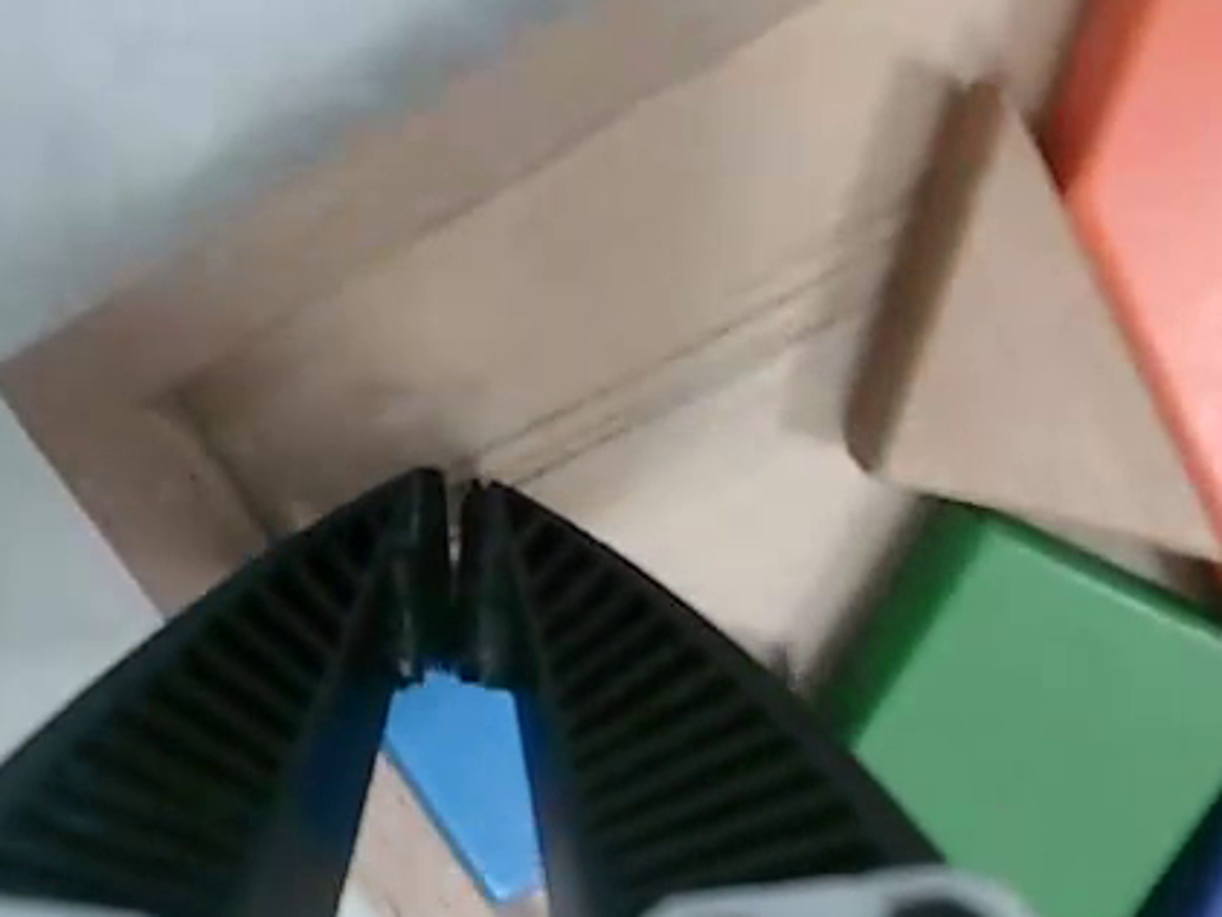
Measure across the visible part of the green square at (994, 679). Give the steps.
Physical size ~ 3.5 cm
Opposite edges: (881, 605), (1199, 814)
Size in pixels = sqrt((1199 - 881)**2 + (814 - 605)**2) = 381 px
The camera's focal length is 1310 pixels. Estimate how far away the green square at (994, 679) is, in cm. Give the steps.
Depth = focal length * physical size / size in pixels = 1310 * 3.5 / 381 = 12.0 cm
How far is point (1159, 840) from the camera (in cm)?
12.3
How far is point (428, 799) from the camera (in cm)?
12.3
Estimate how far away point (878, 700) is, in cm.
12.0
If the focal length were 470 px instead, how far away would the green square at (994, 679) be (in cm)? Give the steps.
Depth = focal length * physical size / size in pixels = 470 * 3.5 / 381 = 4.3 cm
